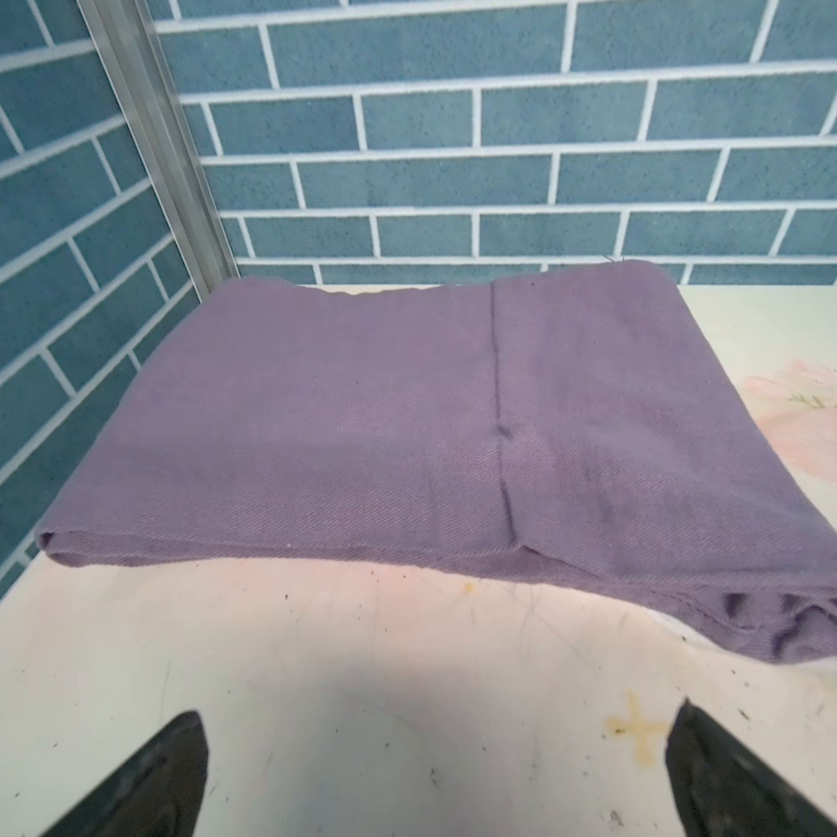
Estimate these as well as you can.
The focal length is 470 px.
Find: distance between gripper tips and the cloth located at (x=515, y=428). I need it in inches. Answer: Roughly 6.5 inches.
